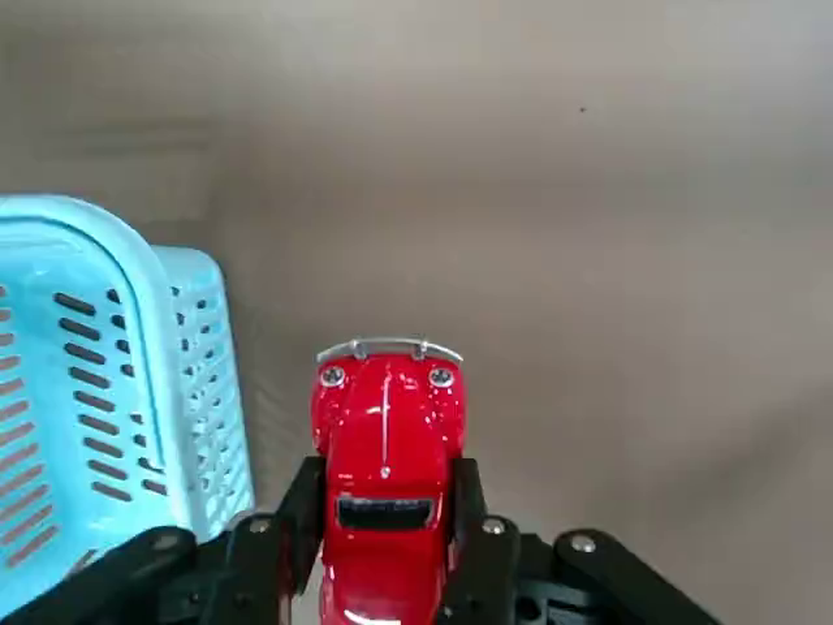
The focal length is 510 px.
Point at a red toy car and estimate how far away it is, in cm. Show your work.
Pixel: (383, 449)
Opposite edges: (326, 482), (450, 482)
Span in the image = 450 - 326 = 124 px
Actual span ~ 3.2 cm
Distance from the camera = focal length * actual span / span in the image = 510 * 3.2 / 124 = 13.2 cm
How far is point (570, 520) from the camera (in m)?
0.468
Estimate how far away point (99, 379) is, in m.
0.440
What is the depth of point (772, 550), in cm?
47.1
